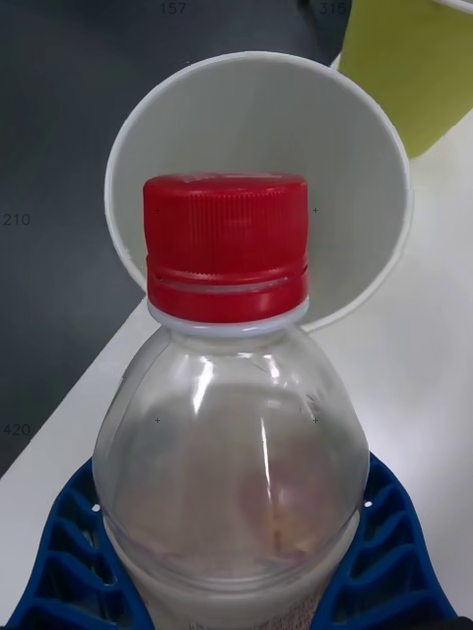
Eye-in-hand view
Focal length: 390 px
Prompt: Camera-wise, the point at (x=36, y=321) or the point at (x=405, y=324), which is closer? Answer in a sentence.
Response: The point at (x=405, y=324) is nearer.

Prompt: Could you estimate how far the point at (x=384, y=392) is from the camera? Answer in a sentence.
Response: The depth is 18.2 inches.

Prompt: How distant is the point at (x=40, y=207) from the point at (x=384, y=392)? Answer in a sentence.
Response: The distance is about 51.3 inches.

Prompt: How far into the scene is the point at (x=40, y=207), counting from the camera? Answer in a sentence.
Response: It's 52.4 inches away.

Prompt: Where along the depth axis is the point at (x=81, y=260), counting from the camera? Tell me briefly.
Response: 50.6 inches or so.

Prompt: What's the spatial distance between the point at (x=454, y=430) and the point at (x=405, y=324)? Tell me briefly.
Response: Best guess: 5.4 inches.

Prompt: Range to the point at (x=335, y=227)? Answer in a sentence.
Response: It's about 14.2 inches away.

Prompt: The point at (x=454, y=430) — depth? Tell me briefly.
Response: Roughly 18.0 inches.

